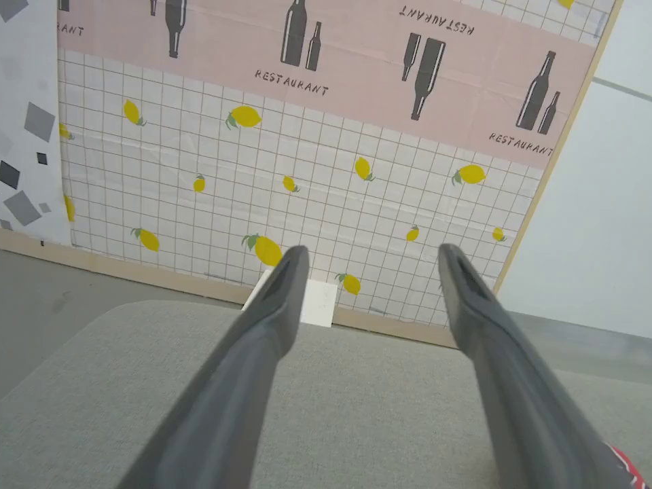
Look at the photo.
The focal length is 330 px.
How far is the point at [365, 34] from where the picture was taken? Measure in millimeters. 716 millimeters
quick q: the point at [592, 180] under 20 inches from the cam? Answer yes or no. No
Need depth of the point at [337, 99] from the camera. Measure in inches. 30.7 inches
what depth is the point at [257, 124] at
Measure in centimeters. 82.2 centimeters
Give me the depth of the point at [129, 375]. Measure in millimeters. 360 millimeters
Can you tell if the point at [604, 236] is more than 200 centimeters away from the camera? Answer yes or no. No
